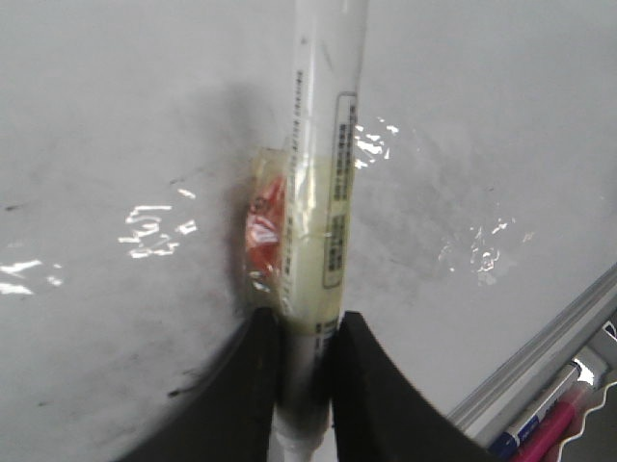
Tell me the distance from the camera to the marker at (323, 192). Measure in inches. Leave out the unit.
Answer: 3.7
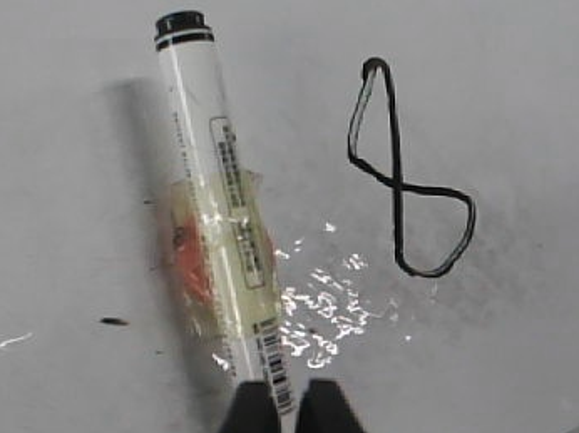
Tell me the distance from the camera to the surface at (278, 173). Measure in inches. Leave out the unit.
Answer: 10.0
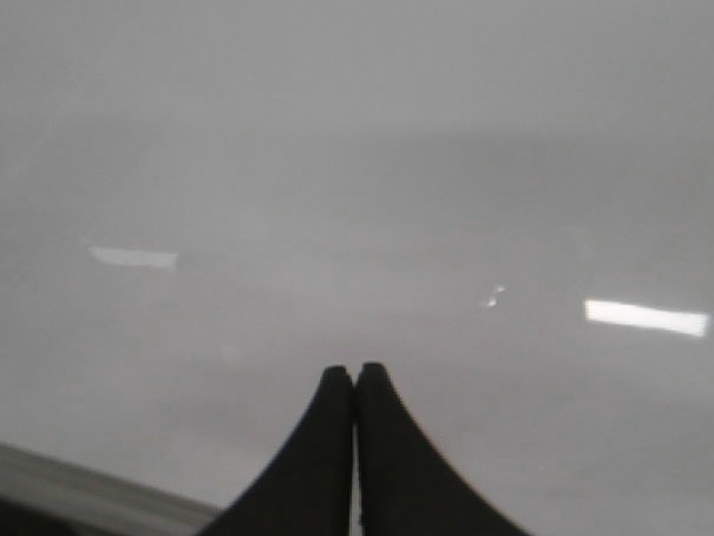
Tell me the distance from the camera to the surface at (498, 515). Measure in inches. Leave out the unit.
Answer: 2.7
